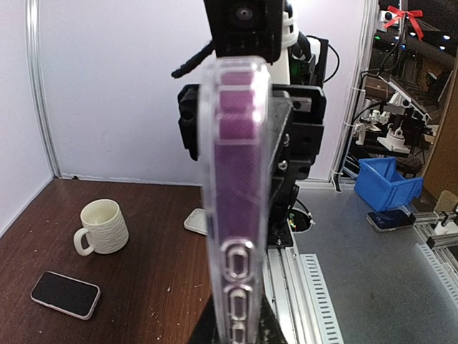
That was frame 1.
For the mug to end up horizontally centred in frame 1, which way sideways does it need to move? right
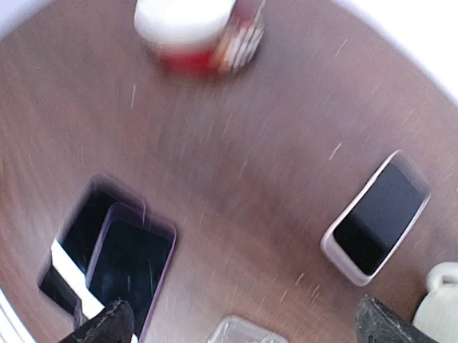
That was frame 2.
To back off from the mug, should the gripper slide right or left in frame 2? left
